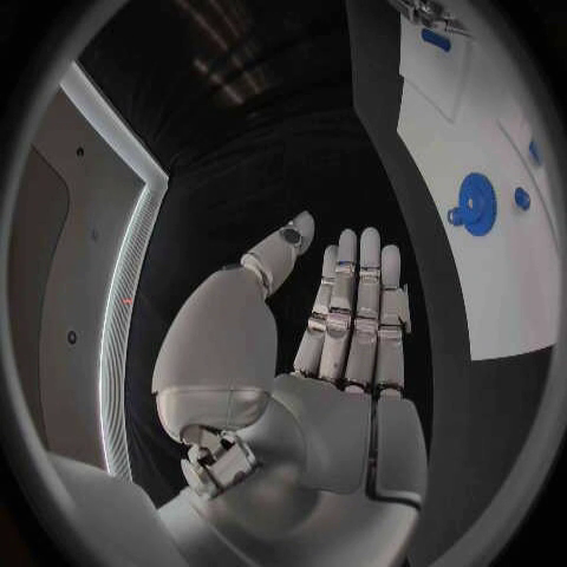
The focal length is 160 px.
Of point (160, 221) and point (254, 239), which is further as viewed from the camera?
point (160, 221)

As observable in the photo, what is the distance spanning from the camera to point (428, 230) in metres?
0.21

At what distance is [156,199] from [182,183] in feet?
1.23

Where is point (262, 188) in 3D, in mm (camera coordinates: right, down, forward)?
(-129, -437, 851)

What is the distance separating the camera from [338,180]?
70.4 centimetres

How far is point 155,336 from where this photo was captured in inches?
34.57

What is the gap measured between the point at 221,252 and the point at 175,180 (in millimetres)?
1163

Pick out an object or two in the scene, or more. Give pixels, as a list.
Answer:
- board [473,118]

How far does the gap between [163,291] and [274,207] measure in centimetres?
88.4

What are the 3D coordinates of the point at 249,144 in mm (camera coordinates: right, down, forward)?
(-262, -824, 1003)

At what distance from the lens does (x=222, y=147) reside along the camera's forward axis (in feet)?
3.69

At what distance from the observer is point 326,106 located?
0.85 m

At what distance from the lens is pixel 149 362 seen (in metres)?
0.85

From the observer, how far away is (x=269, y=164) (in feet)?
2.89

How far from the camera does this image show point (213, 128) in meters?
1.02

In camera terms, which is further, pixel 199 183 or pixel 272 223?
pixel 199 183

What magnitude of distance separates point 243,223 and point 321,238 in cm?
43.0
